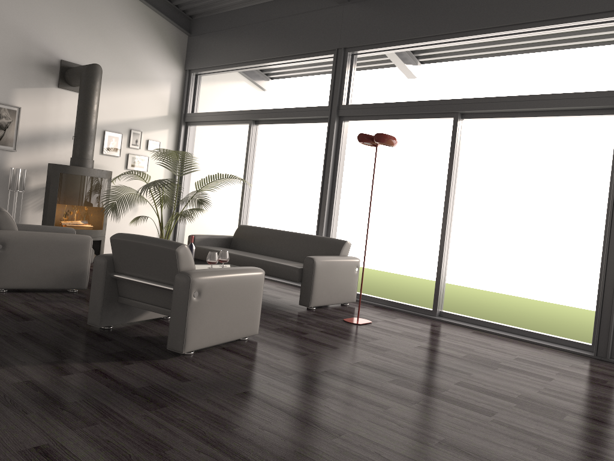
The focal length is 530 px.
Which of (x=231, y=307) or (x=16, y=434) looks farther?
(x=231, y=307)

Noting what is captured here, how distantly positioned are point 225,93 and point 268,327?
6000 mm

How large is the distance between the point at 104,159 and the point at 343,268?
424cm

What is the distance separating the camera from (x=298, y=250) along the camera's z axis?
6293mm

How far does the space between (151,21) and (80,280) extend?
4.85 meters

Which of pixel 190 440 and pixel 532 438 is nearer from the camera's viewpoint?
pixel 190 440

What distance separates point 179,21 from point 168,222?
11.3 ft

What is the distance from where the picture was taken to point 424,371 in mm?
3657

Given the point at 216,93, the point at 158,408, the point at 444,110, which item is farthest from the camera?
the point at 216,93

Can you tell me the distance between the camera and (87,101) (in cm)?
694

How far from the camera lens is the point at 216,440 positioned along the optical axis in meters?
2.27

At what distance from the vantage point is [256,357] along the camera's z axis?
355 centimetres

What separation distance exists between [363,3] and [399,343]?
4.18 metres

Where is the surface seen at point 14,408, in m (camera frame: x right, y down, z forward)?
(-1.31, 0.88, 2.37)

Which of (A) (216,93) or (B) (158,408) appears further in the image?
(A) (216,93)

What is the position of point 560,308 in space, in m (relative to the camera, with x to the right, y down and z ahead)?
(3.63, 1.40, 7.59)

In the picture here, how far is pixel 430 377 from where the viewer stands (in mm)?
3519

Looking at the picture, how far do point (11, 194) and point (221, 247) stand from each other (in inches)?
112

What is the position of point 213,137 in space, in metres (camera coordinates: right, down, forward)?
(-1.64, -1.27, 9.37)

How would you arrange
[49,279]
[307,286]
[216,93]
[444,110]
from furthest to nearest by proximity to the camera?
[216,93] > [444,110] > [307,286] > [49,279]

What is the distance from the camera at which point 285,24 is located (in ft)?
24.1

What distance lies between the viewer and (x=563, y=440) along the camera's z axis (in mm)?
2695

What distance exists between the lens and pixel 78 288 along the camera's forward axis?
500 centimetres
